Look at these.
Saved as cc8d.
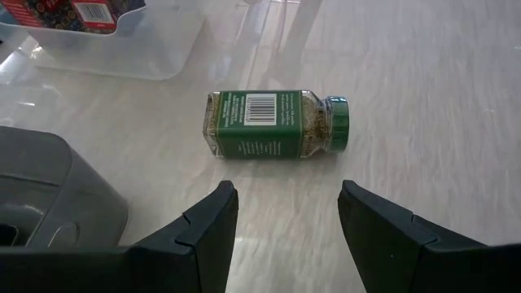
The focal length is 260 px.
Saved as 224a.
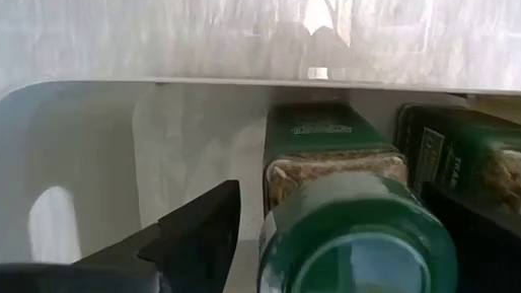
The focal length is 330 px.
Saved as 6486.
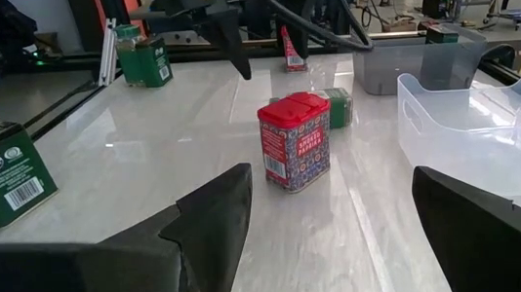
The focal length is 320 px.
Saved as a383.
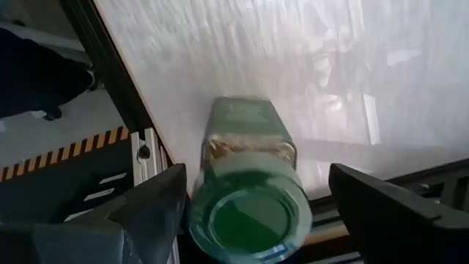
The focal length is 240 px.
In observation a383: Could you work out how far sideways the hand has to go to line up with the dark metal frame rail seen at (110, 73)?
Left by 10.3 centimetres
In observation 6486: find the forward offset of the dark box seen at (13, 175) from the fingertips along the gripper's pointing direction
15.4 centimetres
